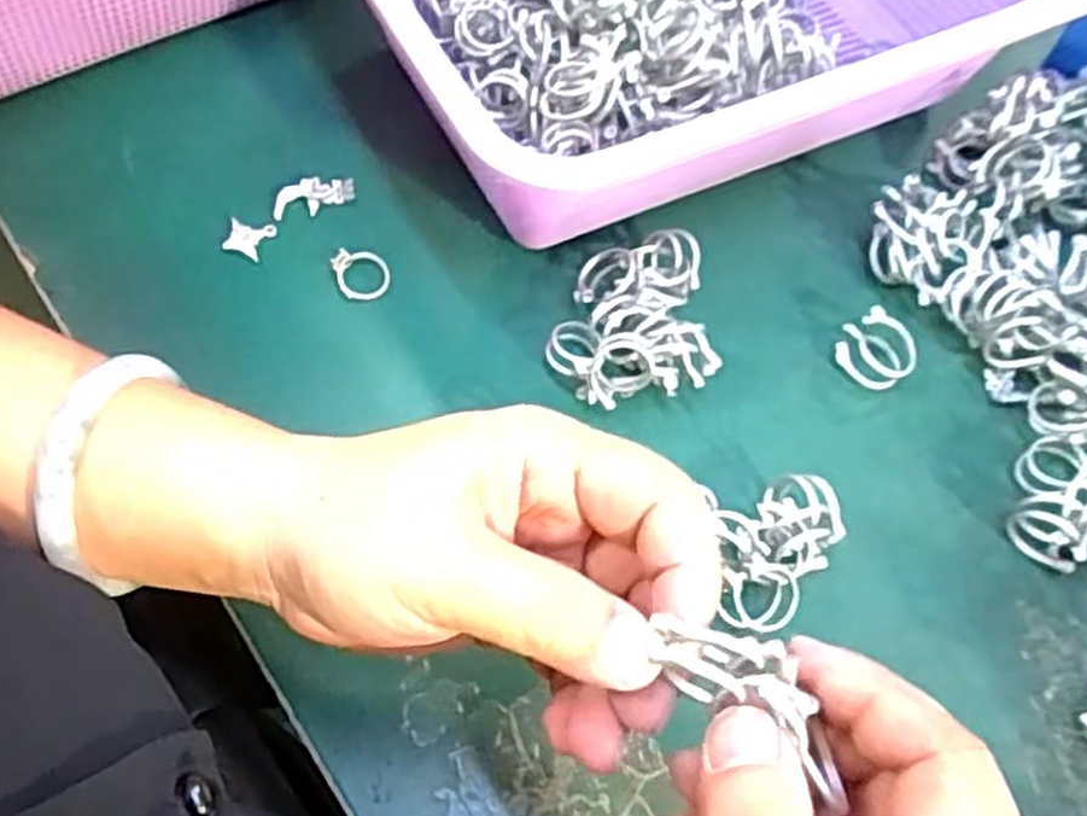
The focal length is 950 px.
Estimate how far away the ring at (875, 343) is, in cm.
35.6
